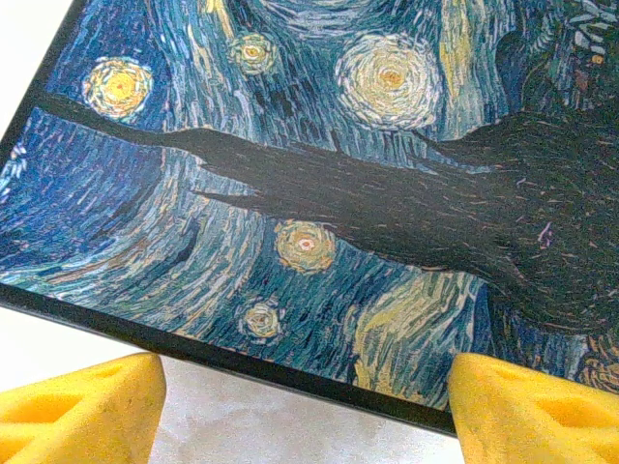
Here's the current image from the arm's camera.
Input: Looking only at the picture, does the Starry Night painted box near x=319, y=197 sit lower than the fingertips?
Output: No
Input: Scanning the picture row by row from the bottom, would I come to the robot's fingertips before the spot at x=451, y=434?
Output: No
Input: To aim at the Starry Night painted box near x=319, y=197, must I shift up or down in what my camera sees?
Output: Up
